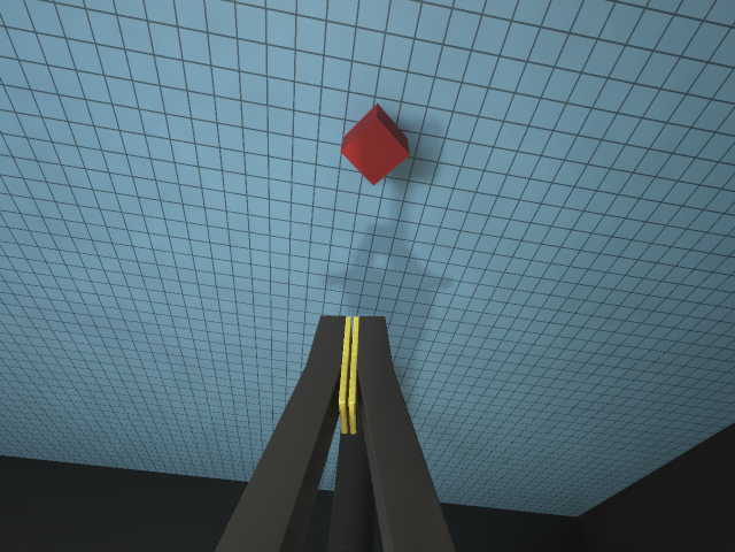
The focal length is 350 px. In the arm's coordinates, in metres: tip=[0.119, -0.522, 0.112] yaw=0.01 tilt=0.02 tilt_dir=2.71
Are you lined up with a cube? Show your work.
Cube: at (376, 145)
Going straight down, the gripper lands at: (369, 158)
Error right in the picture ≈ 0.004 m
Error up in the picture ≈ 0.009 m
Picture right, in the arm's axes = (cos(yaw), sin(yaw)) = (cos(0.01), sin(0.01)) = (1.000, 0.010)
Picture up, in the arm's axes = (-sin(yaw), cos(yaw)) = (-0.010, 1.000)
Move = error right * picture right + error up * picture up = 0.004 * (1.000, 0.010) + 0.009 * (-0.010, 1.000) = (0.004, 0.009) m
Goal = tip + move = (0.119, -0.522) + (0.004, 0.009) = (0.123, -0.513) m
Distance to move = sqrt(0.004^2 + 0.009^2) = 0.010 m
Lined up (within 0.02 m)? 0.010 < 0.02, so yes
